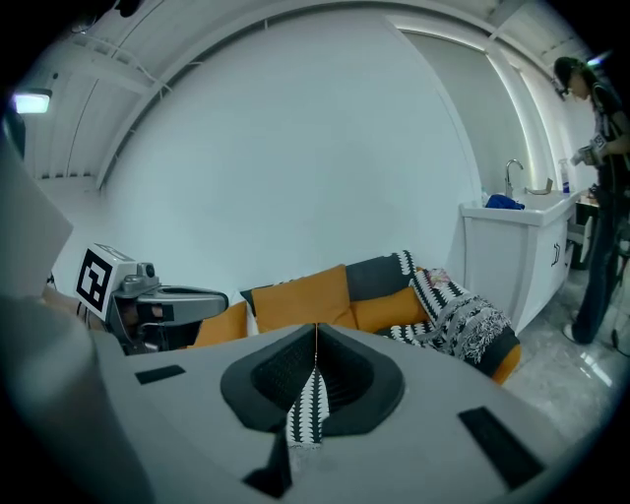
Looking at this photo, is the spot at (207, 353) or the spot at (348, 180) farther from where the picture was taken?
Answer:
spot at (348, 180)
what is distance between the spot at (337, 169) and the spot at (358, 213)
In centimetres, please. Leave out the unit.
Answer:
24.9
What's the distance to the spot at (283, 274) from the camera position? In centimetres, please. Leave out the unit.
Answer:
86.3
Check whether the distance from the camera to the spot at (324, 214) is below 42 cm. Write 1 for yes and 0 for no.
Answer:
0
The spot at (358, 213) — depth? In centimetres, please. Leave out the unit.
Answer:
73.7
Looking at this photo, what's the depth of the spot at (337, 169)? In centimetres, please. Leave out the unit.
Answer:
69.7
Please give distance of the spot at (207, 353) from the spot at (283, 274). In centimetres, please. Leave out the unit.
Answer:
83.4
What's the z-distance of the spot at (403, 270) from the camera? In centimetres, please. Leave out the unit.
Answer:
69.0
